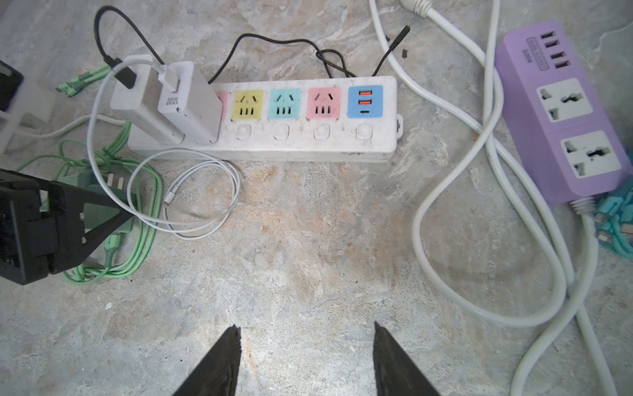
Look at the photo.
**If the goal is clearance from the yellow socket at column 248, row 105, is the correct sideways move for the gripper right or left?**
right

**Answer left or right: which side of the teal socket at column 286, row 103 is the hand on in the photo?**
right

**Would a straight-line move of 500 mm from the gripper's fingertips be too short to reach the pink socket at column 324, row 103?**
no

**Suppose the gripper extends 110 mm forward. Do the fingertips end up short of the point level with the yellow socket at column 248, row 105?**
yes

